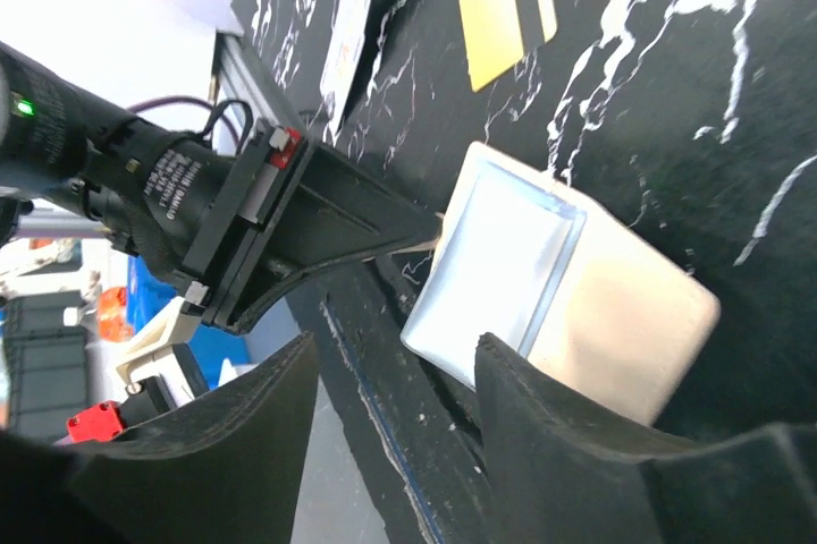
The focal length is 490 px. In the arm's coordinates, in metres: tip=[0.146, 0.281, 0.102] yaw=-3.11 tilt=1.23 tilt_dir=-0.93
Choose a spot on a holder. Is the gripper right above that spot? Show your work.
Holder: at (578, 306)
Where the gripper would land: (567, 325)
Error right in the picture: about 0.005 m
Error up in the picture: about 0.008 m
Picture right, in the arm's axes = (cos(yaw), sin(yaw)) = (cos(-3.11), sin(-3.11)) = (-1.000, -0.032)
Picture up, in the arm's axes = (-sin(yaw), cos(yaw)) = (0.032, -1.000)
Move = error right * picture right + error up * picture up = 0.005 * (-1.000, -0.032) + 0.008 * (0.032, -1.000) = (-0.005, -0.008) m
New position = tip + move = (0.146, 0.281) + (-0.005, -0.008) = (0.141, 0.273) m
Distance to move = sqrt((-0.005)^2 + (-0.008)^2) = 0.009 m
Lined up (within 0.02 m)? 0.009 < 0.02, so yes
